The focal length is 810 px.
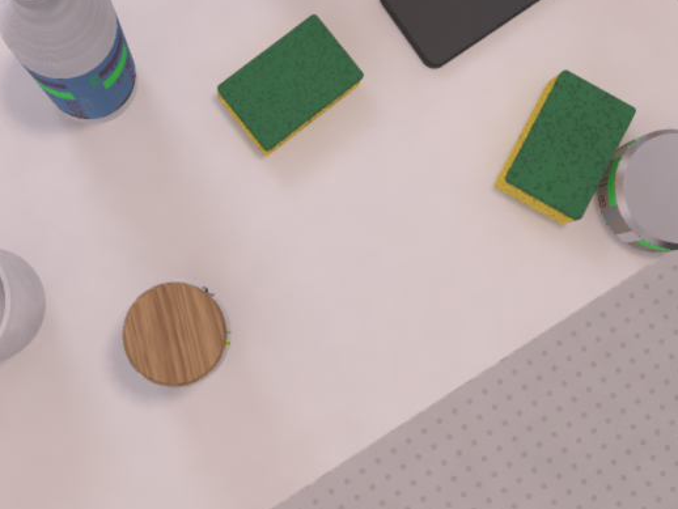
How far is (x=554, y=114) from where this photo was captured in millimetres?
577

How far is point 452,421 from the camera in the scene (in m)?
1.22

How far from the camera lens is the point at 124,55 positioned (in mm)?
499

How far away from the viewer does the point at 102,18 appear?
0.43 metres

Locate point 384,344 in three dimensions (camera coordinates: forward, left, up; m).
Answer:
(0.579, -0.032, -0.064)

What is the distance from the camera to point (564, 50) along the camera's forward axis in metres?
0.61

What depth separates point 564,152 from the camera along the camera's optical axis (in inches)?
22.68

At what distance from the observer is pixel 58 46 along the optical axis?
42.2 cm

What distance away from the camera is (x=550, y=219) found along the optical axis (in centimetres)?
60.2

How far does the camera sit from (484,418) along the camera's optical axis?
1230 millimetres

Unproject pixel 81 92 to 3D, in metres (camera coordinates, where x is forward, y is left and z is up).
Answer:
(0.484, 0.158, 0.100)

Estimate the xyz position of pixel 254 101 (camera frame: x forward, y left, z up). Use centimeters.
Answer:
(55.4, 5.8, 10.6)
